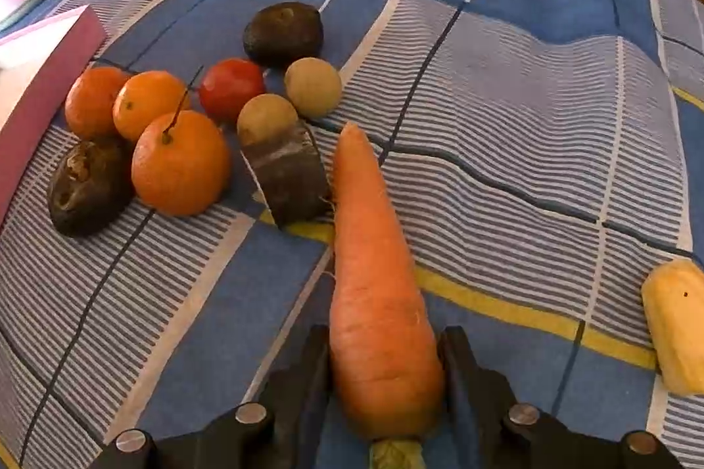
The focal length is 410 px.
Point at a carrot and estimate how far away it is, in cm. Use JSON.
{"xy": [388, 378], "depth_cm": 9.7}
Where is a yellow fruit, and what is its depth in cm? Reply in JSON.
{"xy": [312, 84], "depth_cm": 15.7}
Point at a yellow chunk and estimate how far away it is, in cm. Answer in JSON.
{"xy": [695, 333], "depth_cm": 10.3}
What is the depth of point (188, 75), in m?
0.189
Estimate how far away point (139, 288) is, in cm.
13.3
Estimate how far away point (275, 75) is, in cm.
18.4
